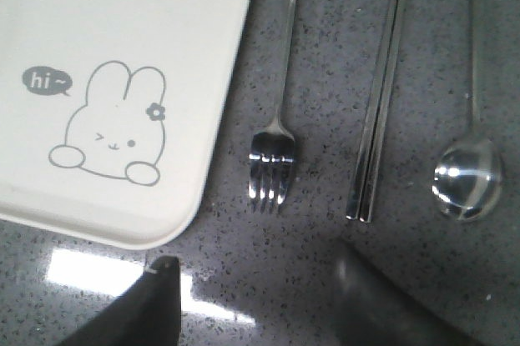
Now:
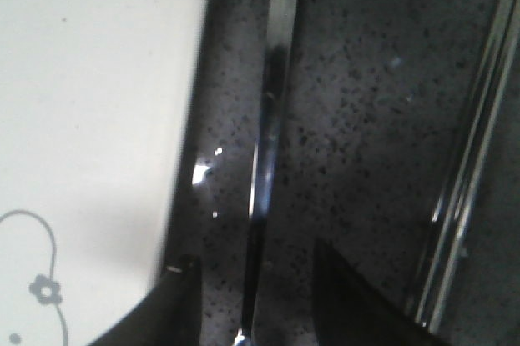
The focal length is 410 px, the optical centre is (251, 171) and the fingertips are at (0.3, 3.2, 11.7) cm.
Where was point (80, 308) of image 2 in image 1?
[175, 122]
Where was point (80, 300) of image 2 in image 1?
[176, 117]
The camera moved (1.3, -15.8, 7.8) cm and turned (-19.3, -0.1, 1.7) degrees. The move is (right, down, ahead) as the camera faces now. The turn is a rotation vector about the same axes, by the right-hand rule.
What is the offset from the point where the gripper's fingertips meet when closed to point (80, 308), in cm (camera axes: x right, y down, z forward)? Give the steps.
Same point in image 1: (175, 122)
Lens distortion: small
With the camera's turn undone = (175, 122) rotated by (19.3, 0.1, -1.7) degrees = (164, -27)
Disparity in y = -27 - 308 = -335 px
Pixels from centre = -27 - 171 = -198 px
Depth = (focal length * move down - pixels from centre * move ahead) / disparity = (410 * (-15.8) - (-198) * 7.8) / (-335) = (-6478 - (-1544.4)) / (-335) = -4933.6 / (-335) = 14.7 cm
Right of the camera = (x - centre x) * depth / focal length = (80 - 251) * 14.7 / 410 = -6.1 cm
Down from the camera = (y - centre y) * depth / focal length = (308 - 171) * 14.7 / 410 = 4.9 cm
From the fingertips = (right, down, depth) - fingertips = (-6.1, 4.9, 14.7) - (0.3, 3.2, 11.7) = (-6.4, 1.7, 3.0) cm
If I closed now, would that point be between the fingertips? no
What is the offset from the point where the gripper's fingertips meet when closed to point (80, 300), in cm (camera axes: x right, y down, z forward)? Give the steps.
Same point in image 1: (176, 117)
Lens distortion: small
With the camera's turn undone = (176, 117) rotated by (19.3, 0.1, -1.7) degrees = (165, -33)
Disparity in y = -33 - 300 = -333 px
Pixels from centre = -33 - 171 = -204 px
Depth = (focal length * move down - pixels from centre * move ahead) / disparity = (410 * (-15.8) - (-204) * 7.8) / (-333) = (-6478 - (-1591.2)) / (-333) = -4886.8 / (-333) = 14.7 cm
Right of the camera = (x - centre x) * depth / focal length = (80 - 251) * 14.7 / 410 = -6.1 cm
Down from the camera = (y - centre y) * depth / focal length = (300 - 171) * 14.7 / 410 = 4.6 cm
From the fingertips = (right, down, depth) - fingertips = (-6.1, 4.6, 14.7) - (0.3, 3.2, 11.7) = (-6.4, 1.4, 3.0) cm
If I closed now, would that point be between the fingertips? no
